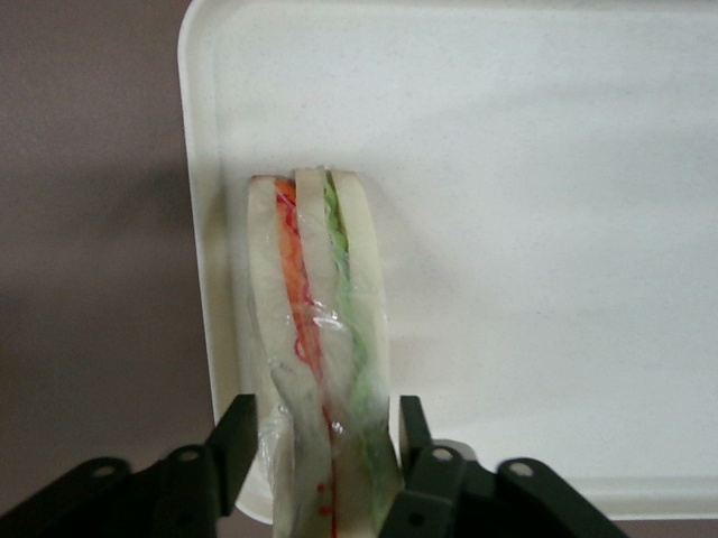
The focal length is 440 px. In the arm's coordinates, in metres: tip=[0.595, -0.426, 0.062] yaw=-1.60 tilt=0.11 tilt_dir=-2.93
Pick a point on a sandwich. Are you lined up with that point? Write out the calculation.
Sandwich: at (316, 337)
Spot straight below the gripper: (329, 414)
Gap right in the image ≈ -0.003 m
Gap up in the image ≈ 0.035 m
Image right, in the arm's axes = (cos(yaw), sin(yaw)) = (cos(-1.60), sin(-1.60)) = (-0.029, -1.000)
Image up, in the arm's axes = (-sin(yaw), cos(yaw)) = (1.000, -0.029)
Move = gap right * image right + gap up * image up = -0.003 * (-0.029, -1.000) + 0.035 * (1.000, -0.029) = (0.035, 0.002) m
New position = tip + move = (0.595, -0.426) + (0.035, 0.002) = (0.630, -0.424) m
Distance to move = sqrt(0.035^2 + 0.002^2) = 0.035 m
Lined up (within 0.02 m)? 0.035 >= 0.02, so no
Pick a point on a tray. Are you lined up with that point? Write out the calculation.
Tray: at (537, 168)
Spot straight below the gripper: (329, 414)
Gap right in the image ≈ 0.096 m
Gap up in the image ≈ 0.087 m
Image right, in the arm's axes = (cos(yaw), sin(yaw)) = (cos(-1.60), sin(-1.60)) = (-0.029, -1.000)
Image up, in the arm's axes = (-sin(yaw), cos(yaw)) = (1.000, -0.029)
Move = gap right * image right + gap up * image up = 0.096 * (-0.029, -1.000) + 0.087 * (1.000, -0.029) = (0.084, -0.099) m
New position = tip + move = (0.595, -0.426) + (0.084, -0.099) = (0.679, -0.525) m
Distance to move = sqrt(0.084^2 + (-0.099)^2) = 0.130 m
Lined up (within 0.02 m)? 0.130 >= 0.02, so no
